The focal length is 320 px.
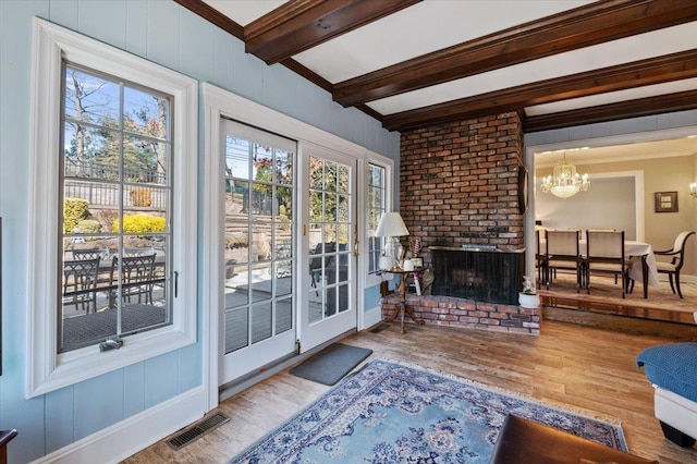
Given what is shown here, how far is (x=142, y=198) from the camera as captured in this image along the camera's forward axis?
6.25ft

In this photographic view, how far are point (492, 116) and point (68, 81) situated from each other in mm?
4068

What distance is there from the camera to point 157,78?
190 centimetres

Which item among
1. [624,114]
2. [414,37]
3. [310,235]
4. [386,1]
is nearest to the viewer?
[386,1]

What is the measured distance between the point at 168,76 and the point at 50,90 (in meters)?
0.59

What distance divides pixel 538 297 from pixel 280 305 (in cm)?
294

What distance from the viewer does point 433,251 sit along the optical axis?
4402mm

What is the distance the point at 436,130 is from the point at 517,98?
1.18 metres

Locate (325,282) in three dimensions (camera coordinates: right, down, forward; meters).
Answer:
(-0.24, 0.53, 3.37)

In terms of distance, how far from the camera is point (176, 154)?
6.68 ft

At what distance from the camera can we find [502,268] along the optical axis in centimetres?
396

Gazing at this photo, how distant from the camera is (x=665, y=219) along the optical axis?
22.1 ft

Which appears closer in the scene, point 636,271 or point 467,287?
point 467,287

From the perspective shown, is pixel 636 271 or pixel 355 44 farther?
pixel 636 271

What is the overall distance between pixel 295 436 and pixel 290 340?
1.07 m

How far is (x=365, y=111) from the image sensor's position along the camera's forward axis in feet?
13.0

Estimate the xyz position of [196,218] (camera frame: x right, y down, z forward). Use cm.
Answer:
(-98, -9, 210)

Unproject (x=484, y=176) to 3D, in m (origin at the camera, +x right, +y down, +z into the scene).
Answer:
(1.73, -0.70, 4.14)

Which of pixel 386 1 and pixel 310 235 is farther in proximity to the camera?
pixel 310 235

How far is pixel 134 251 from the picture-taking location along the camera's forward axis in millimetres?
1873

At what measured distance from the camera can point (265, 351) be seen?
267cm

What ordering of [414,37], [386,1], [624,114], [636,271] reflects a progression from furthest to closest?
1. [636,271]
2. [624,114]
3. [414,37]
4. [386,1]

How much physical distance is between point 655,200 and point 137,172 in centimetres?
912
